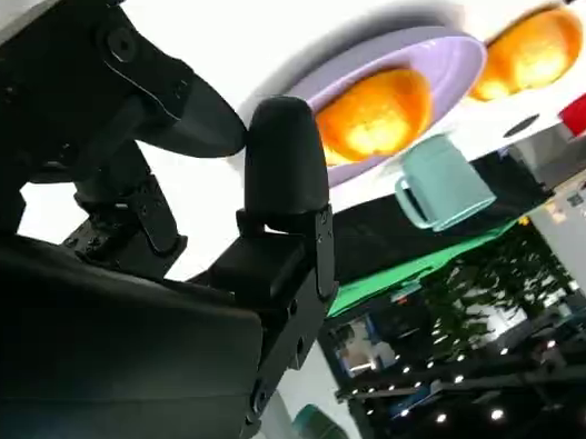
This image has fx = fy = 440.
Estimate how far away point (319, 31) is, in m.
0.235
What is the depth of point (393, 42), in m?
0.239
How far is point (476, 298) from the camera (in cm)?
402.7
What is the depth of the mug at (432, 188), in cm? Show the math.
Real span ≈ 9.3 cm
Opposite edges: (403, 210), (469, 163)
Span in the image = √((469 - 403)² + (210 - 163)²) = 81 px
Depth = focal length · real span / span in the image = 440 · 9.3 / 81 = 50.5 cm
